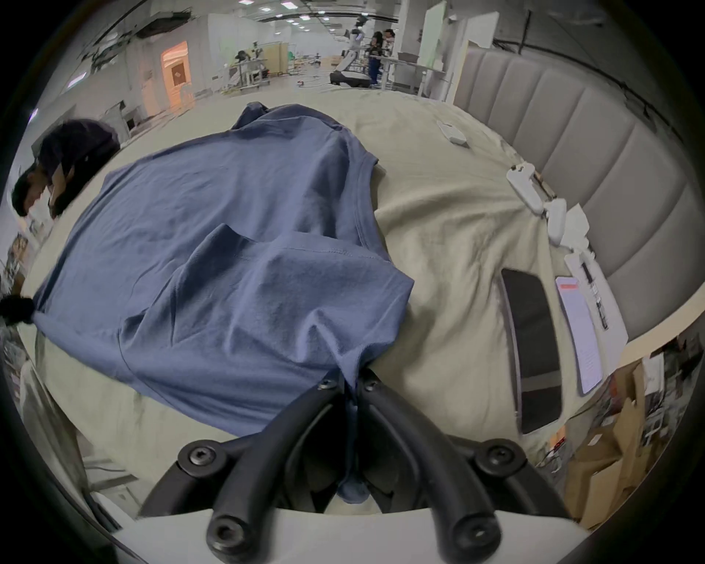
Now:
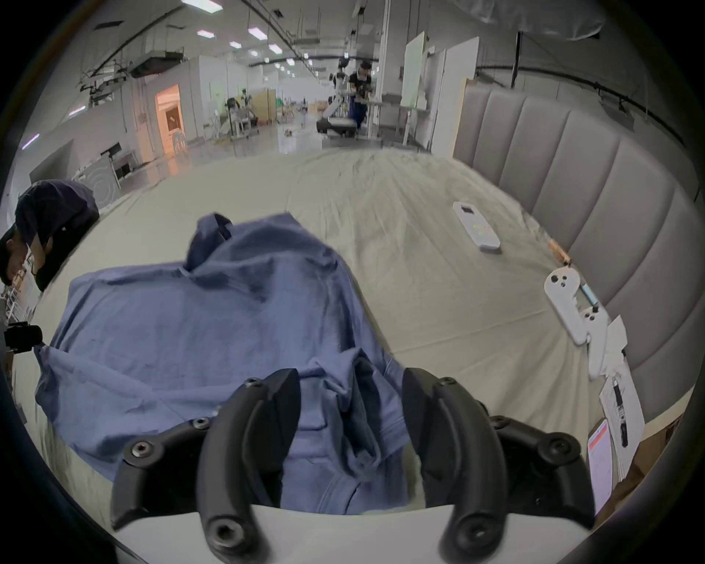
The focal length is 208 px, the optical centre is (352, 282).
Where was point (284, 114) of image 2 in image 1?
[296, 66]
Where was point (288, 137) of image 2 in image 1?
[300, 88]
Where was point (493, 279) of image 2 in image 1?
[456, 154]
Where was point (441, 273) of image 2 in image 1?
[414, 141]
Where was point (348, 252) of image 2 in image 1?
[350, 127]
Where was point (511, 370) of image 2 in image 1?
[463, 188]
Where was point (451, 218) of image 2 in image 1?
[431, 124]
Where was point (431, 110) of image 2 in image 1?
[447, 72]
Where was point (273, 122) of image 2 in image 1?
[284, 74]
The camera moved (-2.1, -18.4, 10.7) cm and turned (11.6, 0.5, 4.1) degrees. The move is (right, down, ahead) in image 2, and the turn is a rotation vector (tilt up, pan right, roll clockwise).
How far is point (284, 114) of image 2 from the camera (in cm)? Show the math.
In image 1: (296, 66)
Lens distortion: too large to triangulate
Estimated depth: about 460.0 cm
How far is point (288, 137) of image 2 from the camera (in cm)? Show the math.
In image 1: (300, 88)
Lens distortion: too large to triangulate
Estimated depth: about 329.1 cm
